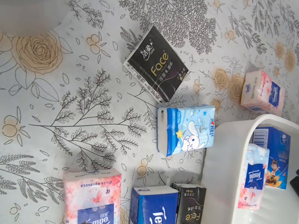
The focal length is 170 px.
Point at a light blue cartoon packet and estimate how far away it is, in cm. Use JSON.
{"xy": [186, 129], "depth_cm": 19.6}
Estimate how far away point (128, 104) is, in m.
0.194
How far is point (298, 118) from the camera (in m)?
0.370
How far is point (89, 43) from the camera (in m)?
0.171
